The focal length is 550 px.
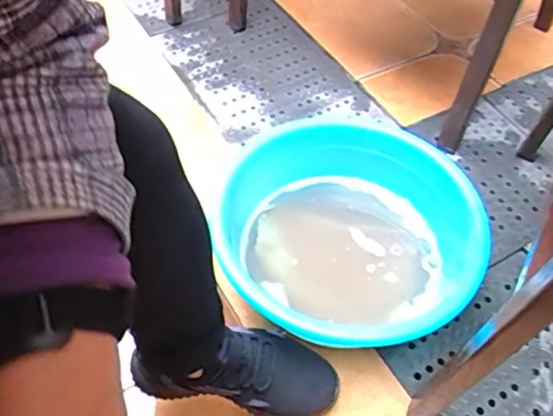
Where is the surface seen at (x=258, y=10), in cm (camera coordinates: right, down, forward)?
(-4.2, -46.7, 130.5)

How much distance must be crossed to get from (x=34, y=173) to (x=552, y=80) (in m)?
1.21

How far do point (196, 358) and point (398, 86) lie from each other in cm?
78.4

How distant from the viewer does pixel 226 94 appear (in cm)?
109.9

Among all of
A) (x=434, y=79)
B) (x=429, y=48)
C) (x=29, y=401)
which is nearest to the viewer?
(x=29, y=401)

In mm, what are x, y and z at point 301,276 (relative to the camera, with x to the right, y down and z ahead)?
(36, 97, 781)

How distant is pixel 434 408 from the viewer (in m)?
0.64

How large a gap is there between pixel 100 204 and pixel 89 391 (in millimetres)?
82

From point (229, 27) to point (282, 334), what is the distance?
76.9 cm

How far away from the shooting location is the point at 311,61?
1.20m

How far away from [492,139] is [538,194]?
0.16m

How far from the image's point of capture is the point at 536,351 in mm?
773

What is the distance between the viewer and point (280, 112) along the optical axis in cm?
108.2

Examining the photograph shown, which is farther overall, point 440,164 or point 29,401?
point 440,164

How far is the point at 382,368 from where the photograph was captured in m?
0.74

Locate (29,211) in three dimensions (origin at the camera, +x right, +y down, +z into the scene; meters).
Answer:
(-0.104, 0.001, 0.234)

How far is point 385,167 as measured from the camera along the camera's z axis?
87.2 centimetres

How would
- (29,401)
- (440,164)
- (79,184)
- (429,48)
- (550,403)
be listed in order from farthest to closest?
1. (429,48)
2. (440,164)
3. (550,403)
4. (79,184)
5. (29,401)

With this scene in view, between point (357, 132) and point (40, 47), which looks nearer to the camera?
point (40, 47)

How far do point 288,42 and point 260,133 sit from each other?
0.31 m

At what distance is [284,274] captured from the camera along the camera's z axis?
2.572ft

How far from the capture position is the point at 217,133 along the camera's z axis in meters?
1.04
